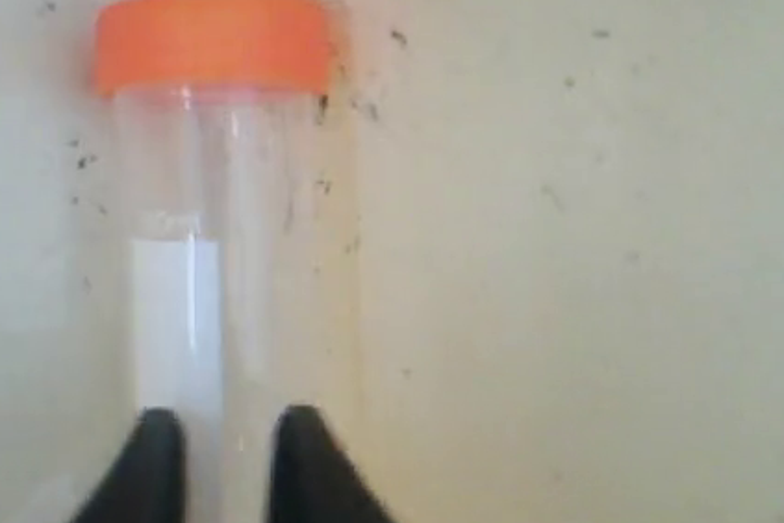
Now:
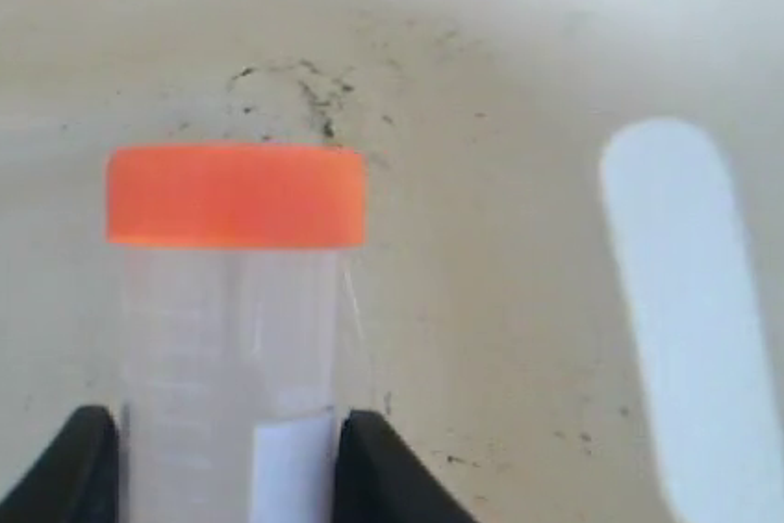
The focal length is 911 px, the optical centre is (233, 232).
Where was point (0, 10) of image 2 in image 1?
out of view
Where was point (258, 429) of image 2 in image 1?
moved
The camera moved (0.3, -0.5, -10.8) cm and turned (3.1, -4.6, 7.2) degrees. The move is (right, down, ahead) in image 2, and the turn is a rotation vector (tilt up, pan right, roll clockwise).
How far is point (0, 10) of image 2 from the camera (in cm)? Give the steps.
Match in image 1: out of view, so can't triangulate
Estimated depth ≈ 22.1 cm
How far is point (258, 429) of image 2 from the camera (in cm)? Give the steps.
Match in image 1: it moved, so can't triangulate
Estimated depth ≈ 10.4 cm
